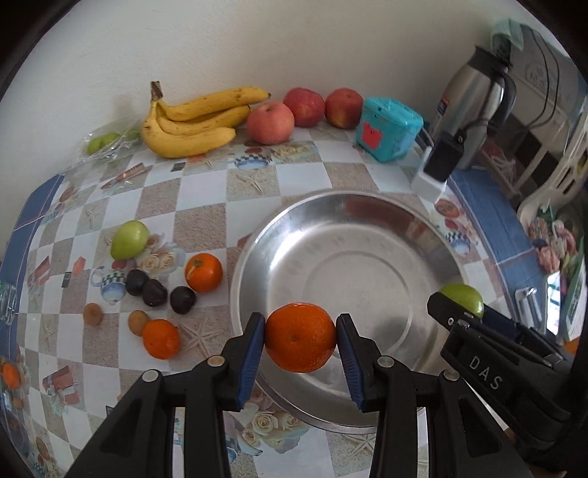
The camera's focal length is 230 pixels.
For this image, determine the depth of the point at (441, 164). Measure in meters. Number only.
0.244
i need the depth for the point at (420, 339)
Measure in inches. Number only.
7.7
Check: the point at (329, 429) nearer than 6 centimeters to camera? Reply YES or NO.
NO
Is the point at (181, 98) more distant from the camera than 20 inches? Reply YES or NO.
NO
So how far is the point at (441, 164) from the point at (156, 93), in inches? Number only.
18.1
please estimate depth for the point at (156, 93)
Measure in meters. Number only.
0.244
